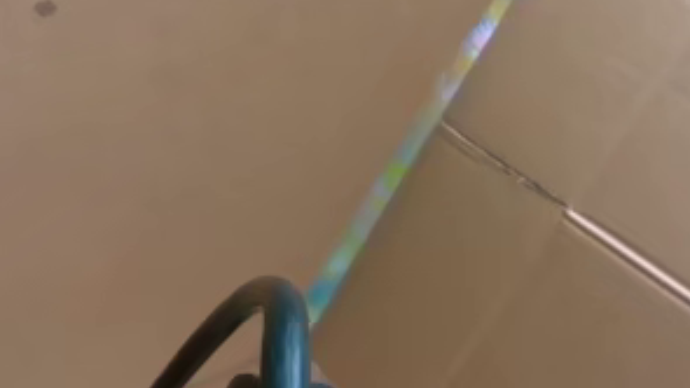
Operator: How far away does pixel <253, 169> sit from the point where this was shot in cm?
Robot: 82.2
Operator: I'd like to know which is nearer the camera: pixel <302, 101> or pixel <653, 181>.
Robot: pixel <302, 101>
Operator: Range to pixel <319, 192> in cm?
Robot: 98.0
